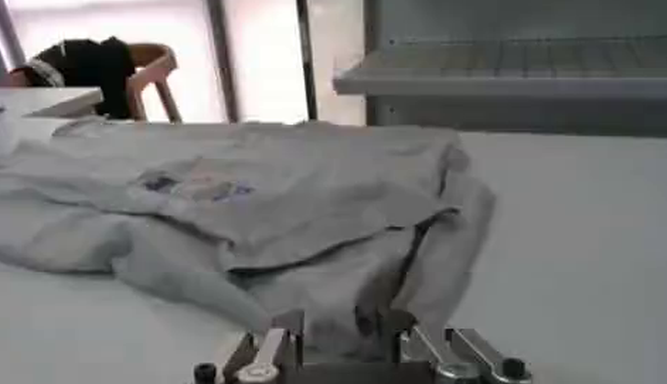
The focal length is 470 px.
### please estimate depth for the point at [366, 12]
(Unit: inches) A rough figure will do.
55

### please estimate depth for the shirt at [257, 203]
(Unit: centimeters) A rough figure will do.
39

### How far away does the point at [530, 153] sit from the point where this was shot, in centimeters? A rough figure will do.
46

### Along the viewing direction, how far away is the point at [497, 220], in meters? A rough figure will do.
0.35

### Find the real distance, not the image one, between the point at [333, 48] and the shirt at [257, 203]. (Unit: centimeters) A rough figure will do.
116

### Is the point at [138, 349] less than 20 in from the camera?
yes

